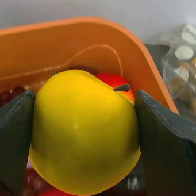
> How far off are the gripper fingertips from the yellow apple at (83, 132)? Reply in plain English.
Straight-line range from the fingertips to the yellow apple at (83, 132): 3.9 cm.
